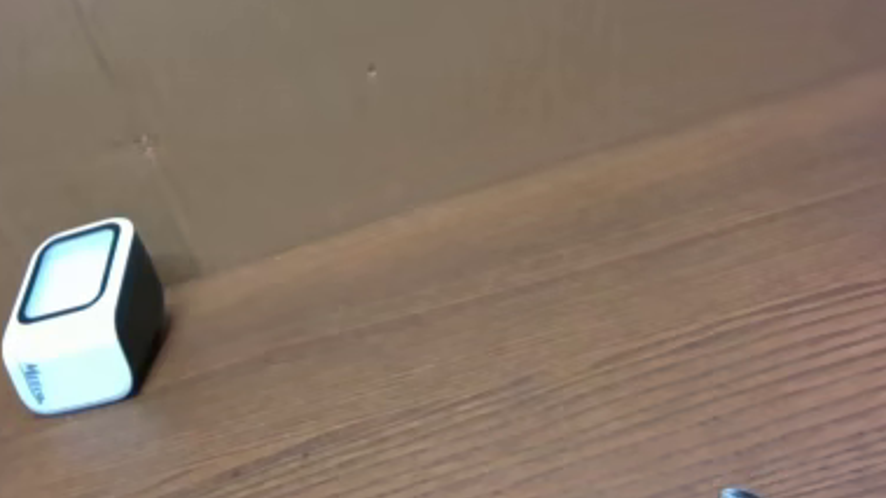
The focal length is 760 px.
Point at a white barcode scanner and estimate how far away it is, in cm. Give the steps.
Pixel: (82, 340)
Opposite edges: (3, 341), (162, 295)
Apparent span = √((162 − 3)² + (341 − 295)²) = 166 px
Real span ≈ 11.7 cm
Depth = focal length × real span ÷ apparent span = 760 × 11.7 ÷ 166 = 53.6 cm
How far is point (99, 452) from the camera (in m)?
0.470
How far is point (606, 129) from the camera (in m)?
0.601
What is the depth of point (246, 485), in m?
0.396
